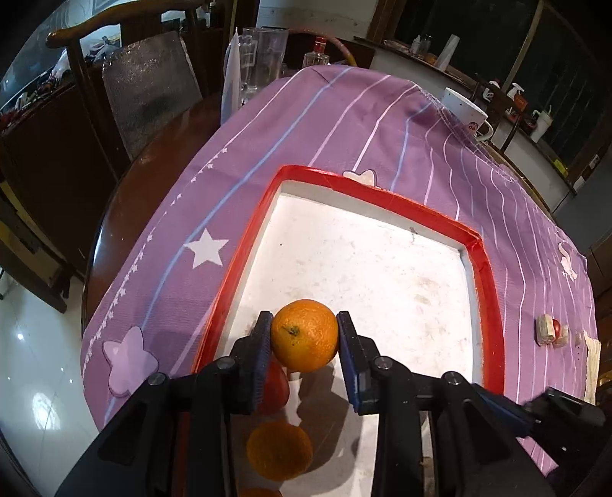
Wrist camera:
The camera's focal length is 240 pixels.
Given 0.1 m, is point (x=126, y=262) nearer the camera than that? No.
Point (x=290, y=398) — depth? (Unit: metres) Approx. 0.120 m.
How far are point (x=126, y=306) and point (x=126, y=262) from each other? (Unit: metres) Approx. 0.041 m.
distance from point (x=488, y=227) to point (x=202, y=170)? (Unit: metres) Approx. 0.349 m.
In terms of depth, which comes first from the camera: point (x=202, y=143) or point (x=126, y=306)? Point (x=126, y=306).
